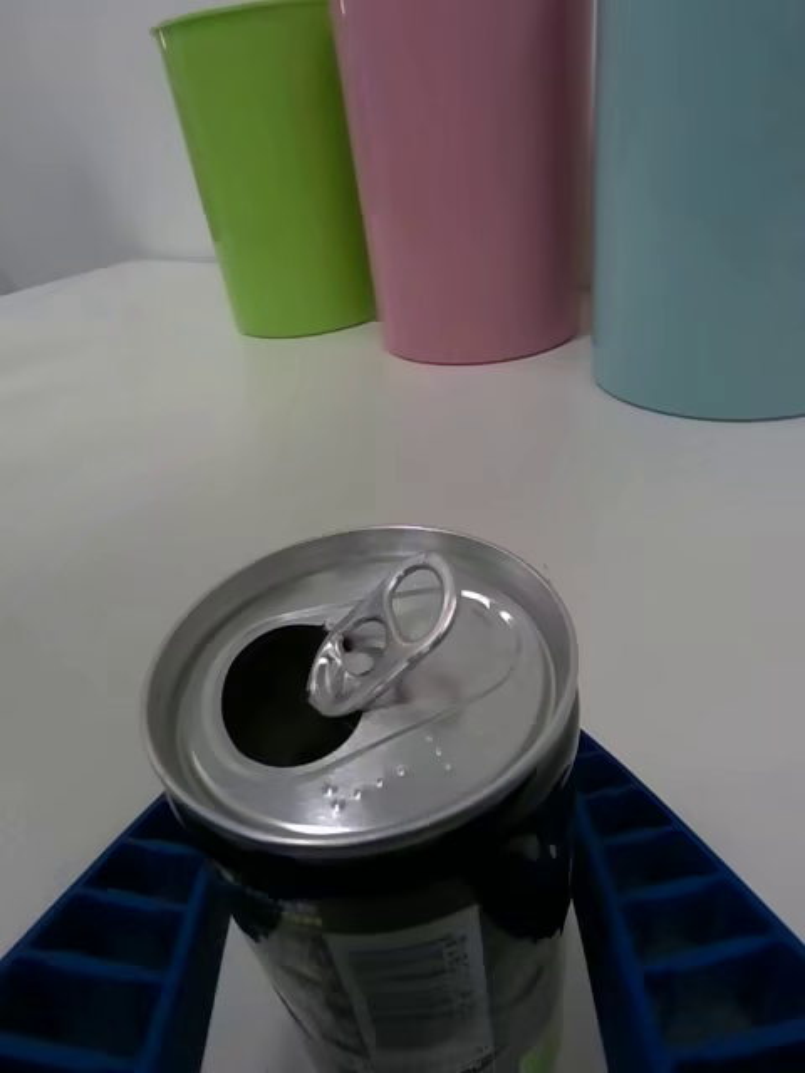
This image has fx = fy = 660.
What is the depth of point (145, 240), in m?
0.96
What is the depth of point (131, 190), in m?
0.92
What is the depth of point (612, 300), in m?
0.35
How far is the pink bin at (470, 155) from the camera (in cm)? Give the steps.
Actual size ≈ 14.1 cm
Edges: (359, 181), (582, 181)
Apparent size = 582 − 359 = 223 px
Depth = focal length × actual size ÷ apparent size = 660 × 14.1 ÷ 223 = 41.7 cm
